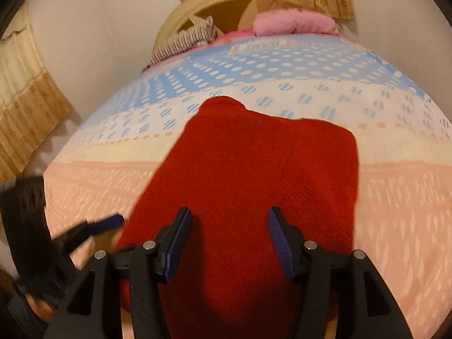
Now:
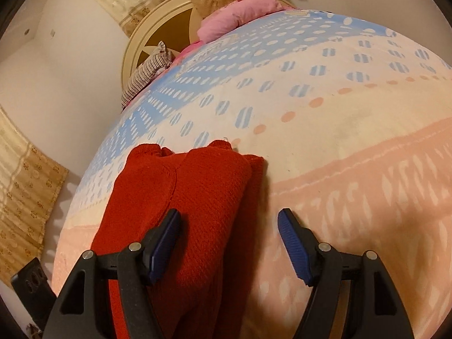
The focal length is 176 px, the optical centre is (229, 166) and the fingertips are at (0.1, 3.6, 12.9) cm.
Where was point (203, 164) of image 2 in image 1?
[327, 133]
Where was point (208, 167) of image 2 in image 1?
[334, 136]
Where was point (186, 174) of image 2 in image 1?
[307, 137]
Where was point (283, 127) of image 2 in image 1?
[360, 131]
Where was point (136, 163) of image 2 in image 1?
[223, 109]
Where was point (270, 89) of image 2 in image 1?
[346, 101]
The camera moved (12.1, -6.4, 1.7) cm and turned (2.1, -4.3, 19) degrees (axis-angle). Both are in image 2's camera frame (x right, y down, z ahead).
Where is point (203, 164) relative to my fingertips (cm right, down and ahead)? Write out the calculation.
Match in image 1: (327, 133)
Lens distortion: too large to triangulate
Depth by eye ≈ 14.4 cm
Right of the camera = (x − centre x) × depth / focal length = (203 − 229) × 14.4 / 176 = -2.1 cm
Down from the camera = (y − centre y) × depth / focal length = (164 − 166) × 14.4 / 176 = -0.2 cm
From the fingertips = (right, down, depth) − fingertips = (-2.1, -0.2, 14.4) − (0.1, 3.6, 12.9) = (-2.2, -3.8, 1.5) cm
Between the fingers? no
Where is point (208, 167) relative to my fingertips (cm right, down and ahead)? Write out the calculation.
Match in image 1: (334, 136)
Lens distortion: too large to triangulate
Depth by eye ≈ 14.0 cm
Right of the camera = (x − centre x) × depth / focal length = (208 − 229) × 14.0 / 176 = -1.7 cm
Down from the camera = (y − centre y) × depth / focal length = (167 − 166) × 14.0 / 176 = 0.1 cm
From the fingertips = (right, down, depth) − fingertips = (-1.7, 0.1, 14.0) − (0.1, 3.6, 12.9) = (-1.8, -3.5, 1.1) cm
Between the fingers? no
